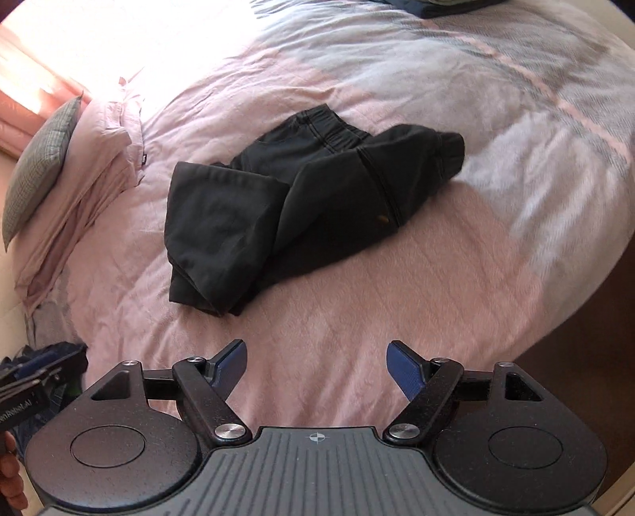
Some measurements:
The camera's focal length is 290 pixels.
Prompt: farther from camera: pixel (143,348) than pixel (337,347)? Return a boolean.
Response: true

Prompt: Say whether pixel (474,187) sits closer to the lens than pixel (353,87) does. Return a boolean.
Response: true

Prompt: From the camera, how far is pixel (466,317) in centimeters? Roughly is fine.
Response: approximately 30 cm

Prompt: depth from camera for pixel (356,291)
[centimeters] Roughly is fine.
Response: approximately 34 cm

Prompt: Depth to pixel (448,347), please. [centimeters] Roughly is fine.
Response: approximately 29 cm

